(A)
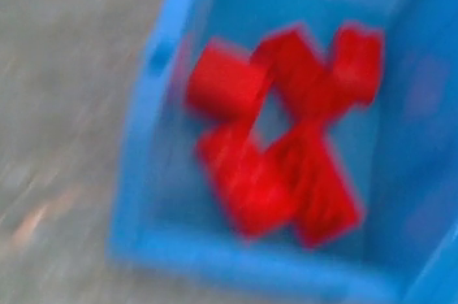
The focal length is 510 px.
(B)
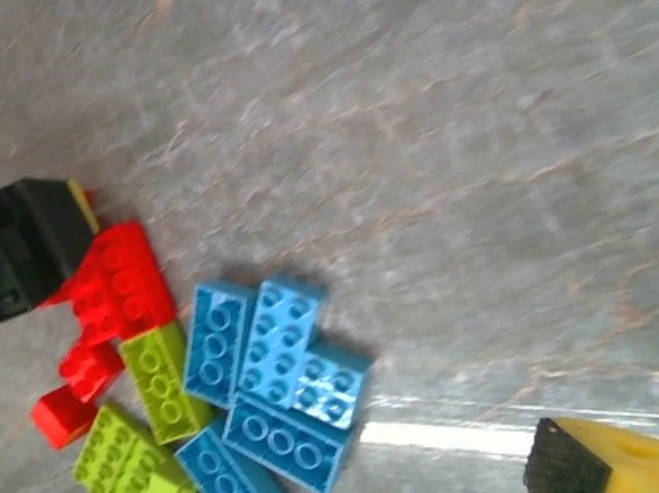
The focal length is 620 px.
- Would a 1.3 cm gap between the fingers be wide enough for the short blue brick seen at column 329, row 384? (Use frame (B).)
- No.
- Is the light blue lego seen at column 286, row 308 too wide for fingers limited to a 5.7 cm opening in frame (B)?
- No.
